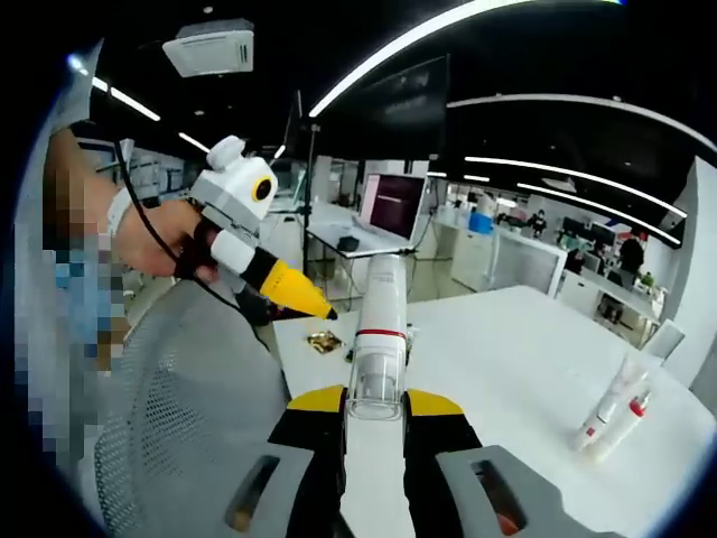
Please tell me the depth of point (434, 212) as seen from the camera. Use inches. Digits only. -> 148.6
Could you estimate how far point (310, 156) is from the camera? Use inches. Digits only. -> 51.0
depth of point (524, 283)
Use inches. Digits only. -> 44.7
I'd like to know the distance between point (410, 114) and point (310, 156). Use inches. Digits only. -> 35.9
